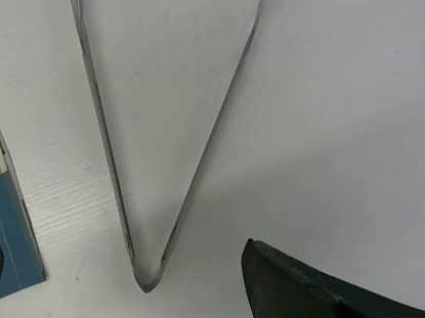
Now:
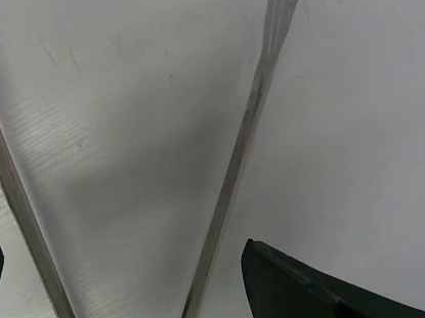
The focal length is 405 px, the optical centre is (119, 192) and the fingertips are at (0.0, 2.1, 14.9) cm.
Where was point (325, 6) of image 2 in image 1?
[294, 7]
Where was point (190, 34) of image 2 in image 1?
[210, 15]
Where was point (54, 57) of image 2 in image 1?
[128, 20]
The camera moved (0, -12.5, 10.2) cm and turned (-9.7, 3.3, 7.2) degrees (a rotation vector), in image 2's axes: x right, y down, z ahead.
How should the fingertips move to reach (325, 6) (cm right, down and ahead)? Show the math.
Match in image 1: (294, 7)
Lens distortion: small
Without the rotation = (294, 7) rotated by (9.7, -3.3, -7.2) degrees = (253, -100)
Disparity in y = -100 − 6 = -106 px
Pixels from centre = -100 − 192 = -292 px
Depth = (focal length × move down − pixels from centre × move ahead) ÷ disparity = (405 × (-12.5) − (-292) × 10.2) ÷ (-106) = (-5062.5 − (-2978.4)) ÷ (-106) = -2084.1 ÷ (-106) = 19.7 cm
Right of the camera ≈ 10.2 cm
Down from the camera ≈ -9.1 cm
Offset = (right, down, depth) − fingertips = (10.2, -9.1, 19.7) − (0.0, 2.1, 14.9) = (10.2, -11.2, 4.8) cm
If I closed now, would that point be between the fingertips? no
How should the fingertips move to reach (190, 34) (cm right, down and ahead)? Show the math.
Match in image 1: (210, 15)
Lens distortion: small
Without the rotation = (210, 15) rotated by (9.7, -3.3, -7.2) degrees = (164, -81)
Disparity in y = -81 − 34 = -115 px
Pixels from centre = -81 − 192 = -273 px
Depth = (focal length × move down − pixels from centre × move ahead) ÷ disparity = (405 × (-12.5) − (-273) × 10.2) ÷ (-115) = (-5062.5 − (-2784.6)) ÷ (-115) = -2277.9 ÷ (-115) = 19.8 cm
Right of the camera = (x − centre x) × depth ÷ focal length = (190 − 119) × 19.8 ÷ 405 = 3.5 cm
Down from the camera = (y − centre y) × depth ÷ focal length = (34 − 192) × 19.8 ÷ 405 = -7.7 cm
Offset = (right, down, depth) − fingertips = (3.5, -7.7, 19.8) − (0.0, 2.1, 14.9) = (3.5, -9.8, 4.9) cm
If I closed now, would that point be between the fingertips? no
